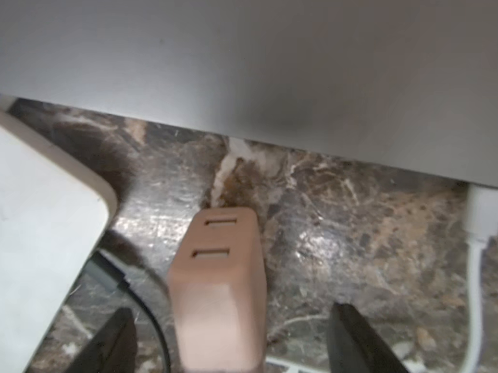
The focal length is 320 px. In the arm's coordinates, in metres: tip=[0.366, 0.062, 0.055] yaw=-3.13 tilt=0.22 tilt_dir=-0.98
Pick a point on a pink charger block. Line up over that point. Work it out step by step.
Pink charger block: at (217, 302)
Spot straight below the gripper: (235, 322)
Error right in the image ≈ -0.006 m
Error up in the image ≈ 0.006 m
Image right, in the arm's axes = (cos(yaw), sin(yaw)) = (cos(-3.13), sin(-3.13)) = (-1.000, -0.012)
Image up, in the arm's axes = (-sin(yaw), cos(yaw)) = (0.012, -1.000)
Move = error right · image right + error up · image up = -0.006 · (-1.000, -0.012) + 0.006 · (0.012, -1.000) = (0.006, -0.006) m
Goal = tip + move = (0.366, 0.062) + (0.006, -0.006) = (0.372, 0.056) m
Distance to move = √(0.006² + (-0.006)²) = 0.008 m
Lined up before moving (within 0.02 m)? 0.008 < 0.02, so yes
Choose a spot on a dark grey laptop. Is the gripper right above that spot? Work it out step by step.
Dark grey laptop: at (323, 2)
Spot straight below the gripper: (235, 322)
Error right in the image ≈ 0.022 m
Error up in the image ≈ 0.085 m
Image right, in the arm's axes = (cos(yaw), sin(yaw)) = (cos(-3.13), sin(-3.13)) = (-1.000, -0.012)
Image up, in the arm's axes = (-sin(yaw), cos(yaw)) = (0.012, -1.000)
Move = error right · image right + error up · image up = 0.022 · (-1.000, -0.012) + 0.085 · (0.012, -1.000) = (-0.021, -0.085) m
Goal = tip + move = (0.366, 0.062) + (-0.021, -0.085) = (0.345, -0.023) m
Distance to move = √((-0.021)² + (-0.085)²) = 0.088 m
Lined up (within 0.02 m)? 0.088 ≥ 0.02, so no
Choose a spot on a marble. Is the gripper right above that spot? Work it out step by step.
Marble: at (374, 253)
Spot straight below the gripper: (235, 322)
Error right in the image ≈ 0.050 m
Error up in the image ≈ -0.001 m
Image right, in the arm's axes = (cos(yaw), sin(yaw)) = (cos(-3.13), sin(-3.13)) = (-1.000, -0.012)
Image up, in the arm's axes = (-sin(yaw), cos(yaw)) = (0.012, -1.000)
Move = error right · image right + error up · image up = 0.050 · (-1.000, -0.012) + (-0.001) · (0.012, -1.000) = (-0.050, 0.000) m
Goal = tip + move = (0.366, 0.062) + (-0.050, 0.000) = (0.316, 0.062) m
Distance to move = √((-0.050)² + 0.000²) = 0.050 m
Lined up (within 0.02 m)? 0.050 ≥ 0.02, so no
